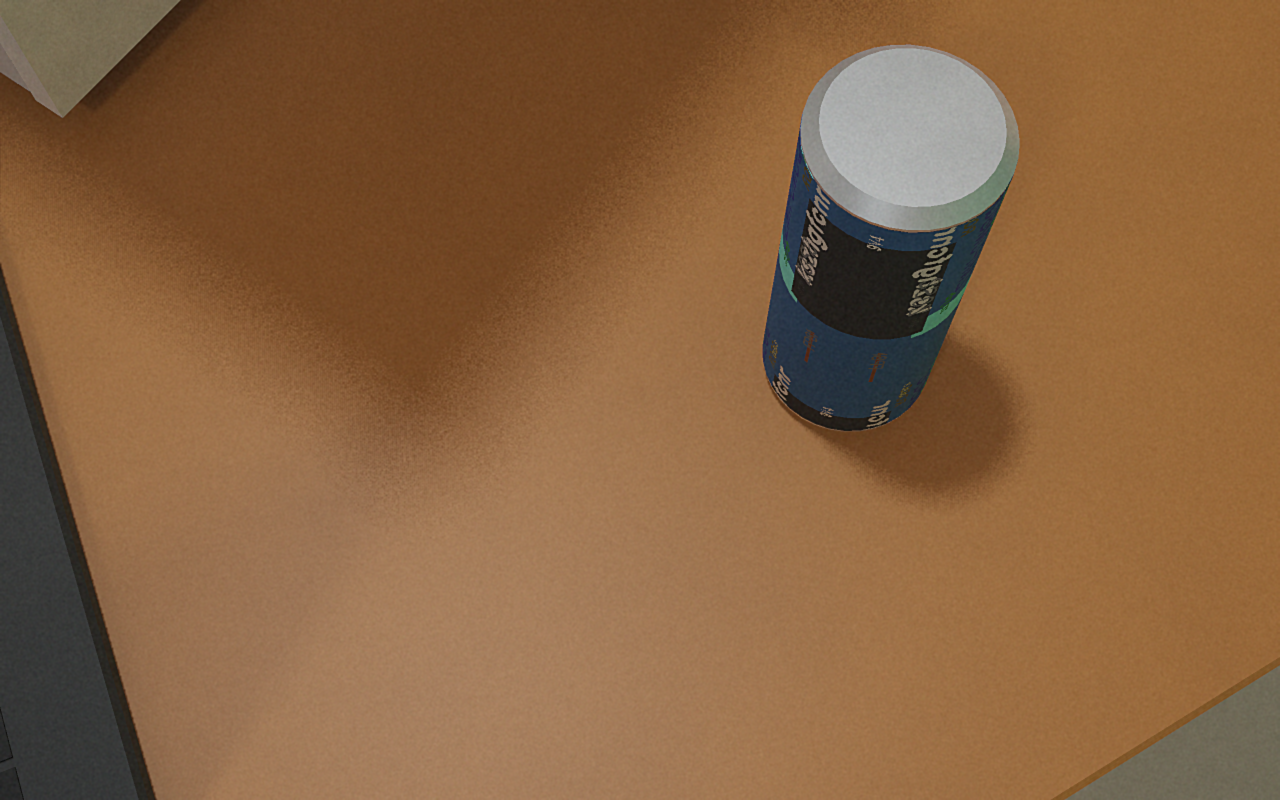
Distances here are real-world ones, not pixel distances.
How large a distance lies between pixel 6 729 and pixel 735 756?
206 mm

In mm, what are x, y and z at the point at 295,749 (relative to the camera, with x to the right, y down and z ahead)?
(-99, 101, 445)

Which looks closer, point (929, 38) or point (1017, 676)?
point (1017, 676)

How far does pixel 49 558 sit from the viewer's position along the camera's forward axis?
45.5 cm

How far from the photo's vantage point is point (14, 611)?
1.473 feet

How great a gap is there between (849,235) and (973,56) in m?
0.195

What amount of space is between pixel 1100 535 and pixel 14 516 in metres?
0.327

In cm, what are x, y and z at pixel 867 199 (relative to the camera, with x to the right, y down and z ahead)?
(5.4, -4.7, 36.4)

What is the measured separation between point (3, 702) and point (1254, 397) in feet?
1.273

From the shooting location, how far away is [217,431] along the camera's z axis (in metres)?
0.484

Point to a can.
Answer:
(883, 230)

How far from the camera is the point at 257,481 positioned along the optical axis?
478mm

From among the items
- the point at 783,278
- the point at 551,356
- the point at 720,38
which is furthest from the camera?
the point at 720,38

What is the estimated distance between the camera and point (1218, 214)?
51.6 cm

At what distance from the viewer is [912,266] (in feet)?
1.249

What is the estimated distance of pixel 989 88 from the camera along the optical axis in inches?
14.78

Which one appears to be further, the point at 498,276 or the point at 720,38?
the point at 720,38

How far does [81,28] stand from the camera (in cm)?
49.4
